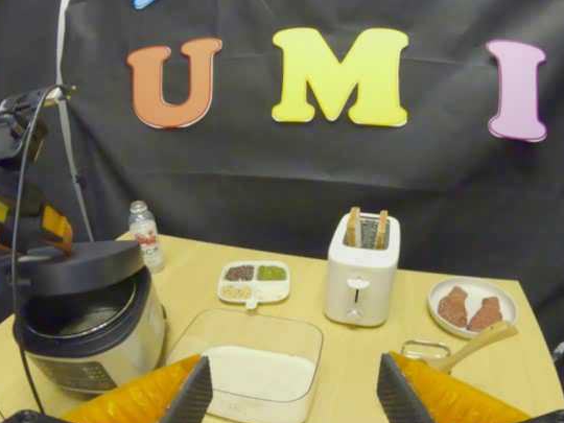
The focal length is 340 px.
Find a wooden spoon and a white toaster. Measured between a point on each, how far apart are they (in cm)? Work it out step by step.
Wooden spoon: pixel (499, 330), depth ≈ 31.8 cm
White toaster: pixel (359, 269), depth ≈ 55.5 cm
Offset in the image plane ≈ 13.7 cm
Depth offset = 55.5 - 31.8 = 23.7 cm
Total distance = √(offset in the image plane² + depth offset²) = √(13.7² + 23.7²) = 27.4 cm
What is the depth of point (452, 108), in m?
0.718
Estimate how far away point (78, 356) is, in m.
0.316
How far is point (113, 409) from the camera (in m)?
0.088
